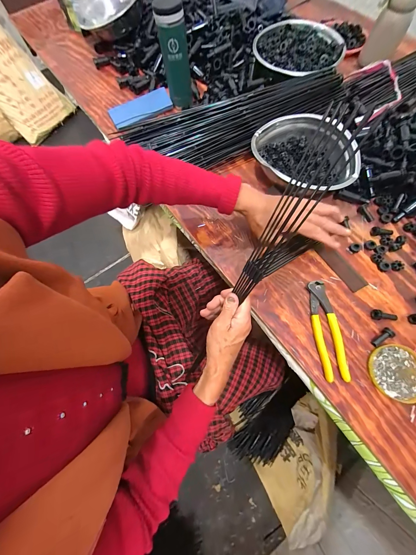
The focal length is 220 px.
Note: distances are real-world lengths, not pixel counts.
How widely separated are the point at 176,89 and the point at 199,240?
0.421 metres

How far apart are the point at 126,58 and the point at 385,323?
38.31 inches

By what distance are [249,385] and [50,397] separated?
1.516ft

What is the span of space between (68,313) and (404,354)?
48.3cm

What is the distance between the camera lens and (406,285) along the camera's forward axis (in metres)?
0.402

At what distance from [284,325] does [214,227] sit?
238mm

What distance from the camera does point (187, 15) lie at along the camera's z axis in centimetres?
64.3

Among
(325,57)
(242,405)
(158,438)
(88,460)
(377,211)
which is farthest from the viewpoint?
(242,405)

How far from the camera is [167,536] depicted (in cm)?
83.2

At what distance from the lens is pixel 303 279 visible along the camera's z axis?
0.418 m

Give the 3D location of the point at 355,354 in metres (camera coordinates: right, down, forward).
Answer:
(0.244, 0.128, 0.365)

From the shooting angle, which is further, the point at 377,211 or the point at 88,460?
the point at 377,211

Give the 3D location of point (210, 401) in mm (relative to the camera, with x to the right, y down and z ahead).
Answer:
(3, 181, 321)

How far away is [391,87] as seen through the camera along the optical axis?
535mm

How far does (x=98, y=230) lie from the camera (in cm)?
127.9

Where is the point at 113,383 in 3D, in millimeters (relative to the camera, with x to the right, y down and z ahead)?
(-124, 139, 290)

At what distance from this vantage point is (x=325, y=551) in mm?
713

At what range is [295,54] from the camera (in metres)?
0.559

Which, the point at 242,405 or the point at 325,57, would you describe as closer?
the point at 325,57

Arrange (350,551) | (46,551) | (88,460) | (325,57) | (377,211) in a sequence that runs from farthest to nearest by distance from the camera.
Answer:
(350,551) > (325,57) > (377,211) > (88,460) > (46,551)

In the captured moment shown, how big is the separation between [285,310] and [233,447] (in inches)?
33.30

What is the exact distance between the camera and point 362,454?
1.144 ft

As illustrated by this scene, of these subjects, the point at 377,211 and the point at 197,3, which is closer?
the point at 377,211
